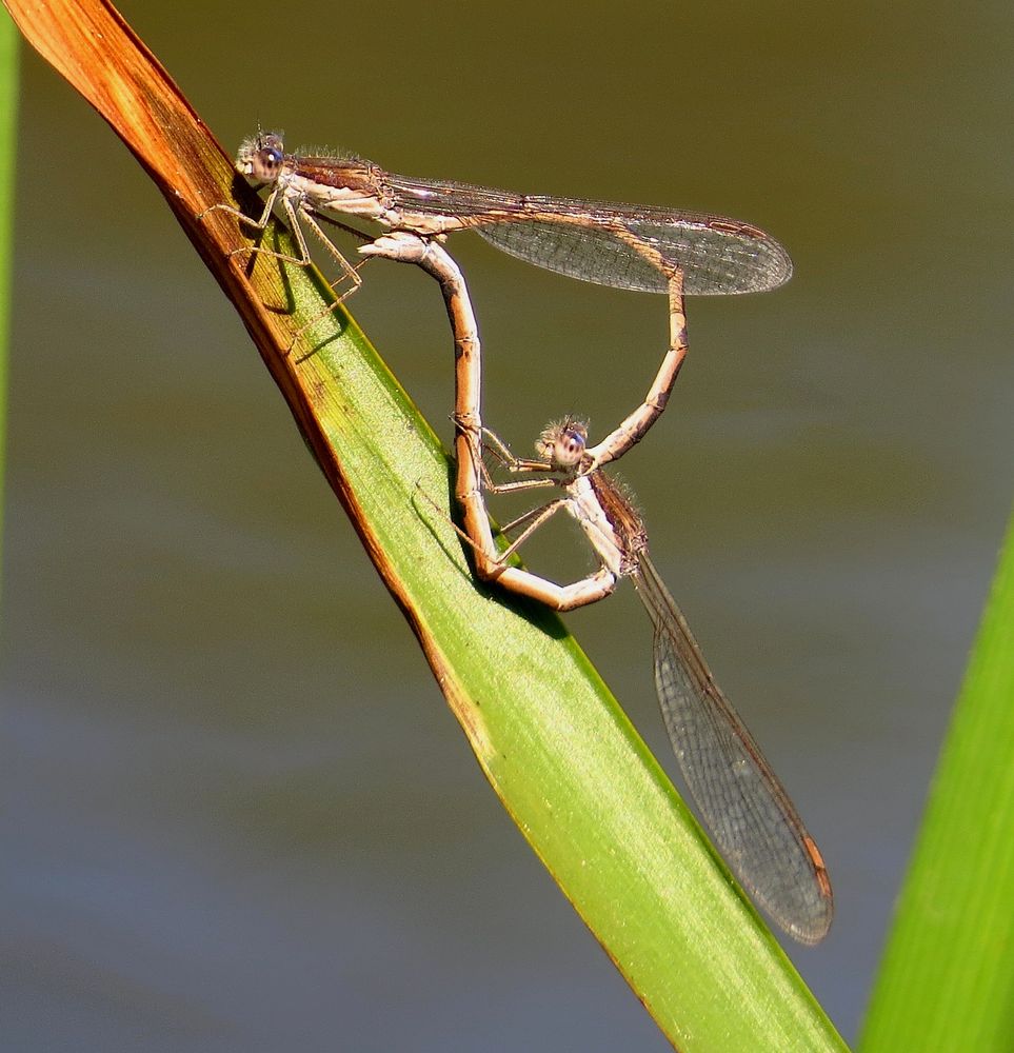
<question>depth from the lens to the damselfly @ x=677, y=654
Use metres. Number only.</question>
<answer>0.096</answer>
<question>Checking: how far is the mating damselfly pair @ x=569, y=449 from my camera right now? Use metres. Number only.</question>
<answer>0.095</answer>
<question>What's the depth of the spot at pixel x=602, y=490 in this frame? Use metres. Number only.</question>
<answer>0.099</answer>
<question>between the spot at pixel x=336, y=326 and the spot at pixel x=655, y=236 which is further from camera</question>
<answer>spot at pixel x=655, y=236</answer>
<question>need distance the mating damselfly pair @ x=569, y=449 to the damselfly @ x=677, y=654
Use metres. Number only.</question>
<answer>0.012</answer>
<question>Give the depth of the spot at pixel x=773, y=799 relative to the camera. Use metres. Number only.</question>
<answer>0.093</answer>
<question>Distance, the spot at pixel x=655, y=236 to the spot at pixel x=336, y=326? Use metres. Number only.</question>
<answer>0.034</answer>
